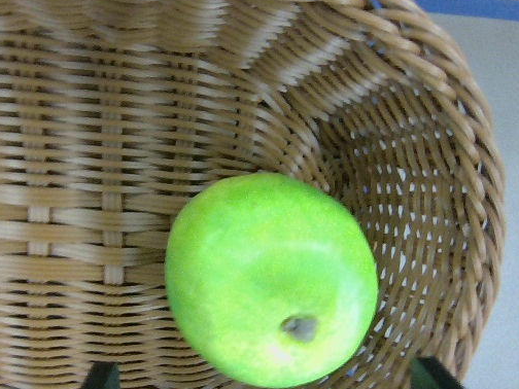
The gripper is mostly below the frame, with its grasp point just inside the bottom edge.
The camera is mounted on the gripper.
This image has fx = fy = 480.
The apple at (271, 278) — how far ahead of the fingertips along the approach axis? 0.007 metres in the pointing direction.
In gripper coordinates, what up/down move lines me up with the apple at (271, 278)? Move the gripper 0.030 metres up.
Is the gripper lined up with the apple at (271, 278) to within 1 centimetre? no
